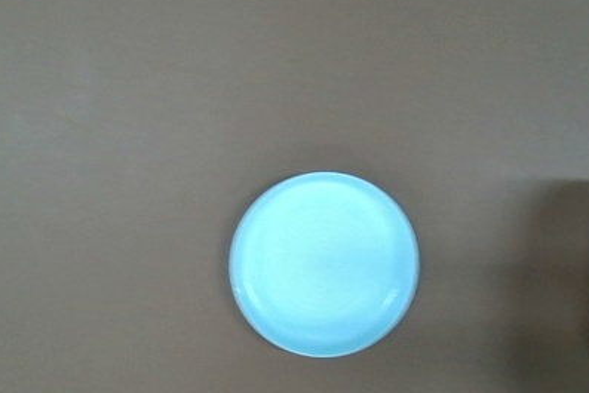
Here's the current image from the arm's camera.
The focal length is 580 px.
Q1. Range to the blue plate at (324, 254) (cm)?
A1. Approximately 58.7 cm

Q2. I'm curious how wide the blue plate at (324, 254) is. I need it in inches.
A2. Approximately 7.5 in

